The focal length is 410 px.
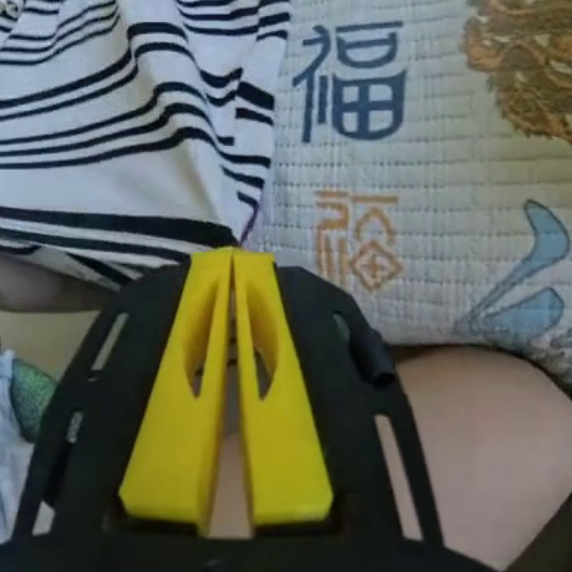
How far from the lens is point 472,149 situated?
0.183 m

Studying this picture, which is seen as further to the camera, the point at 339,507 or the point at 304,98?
the point at 304,98

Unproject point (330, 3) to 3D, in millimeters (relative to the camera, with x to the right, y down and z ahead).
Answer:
(31, -166, 213)

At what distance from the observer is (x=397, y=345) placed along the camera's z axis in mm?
235

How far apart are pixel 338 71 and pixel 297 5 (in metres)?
0.059

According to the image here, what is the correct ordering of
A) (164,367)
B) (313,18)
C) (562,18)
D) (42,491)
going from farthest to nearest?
1. (313,18)
2. (562,18)
3. (164,367)
4. (42,491)

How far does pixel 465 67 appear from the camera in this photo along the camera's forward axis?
18.3cm

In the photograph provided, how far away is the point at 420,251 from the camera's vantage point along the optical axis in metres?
0.200

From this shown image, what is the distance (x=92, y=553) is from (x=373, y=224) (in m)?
0.190

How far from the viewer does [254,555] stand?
1.95 inches

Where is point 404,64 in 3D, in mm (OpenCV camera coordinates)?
(65, -115, 196)

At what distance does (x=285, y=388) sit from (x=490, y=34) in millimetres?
205

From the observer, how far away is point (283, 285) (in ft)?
0.339

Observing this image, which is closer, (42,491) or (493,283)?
(42,491)

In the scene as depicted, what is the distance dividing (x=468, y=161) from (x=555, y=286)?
71 mm

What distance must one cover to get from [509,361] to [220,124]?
20.9cm

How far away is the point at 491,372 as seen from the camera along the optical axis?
0.621 feet

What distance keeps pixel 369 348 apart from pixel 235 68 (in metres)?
0.220

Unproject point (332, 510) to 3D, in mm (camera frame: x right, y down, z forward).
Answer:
(8, 37, 63)

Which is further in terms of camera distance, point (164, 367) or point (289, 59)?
point (289, 59)

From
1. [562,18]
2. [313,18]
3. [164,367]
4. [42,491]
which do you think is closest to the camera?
[42,491]

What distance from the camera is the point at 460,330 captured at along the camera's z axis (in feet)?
0.674

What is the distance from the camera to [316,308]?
0.097m
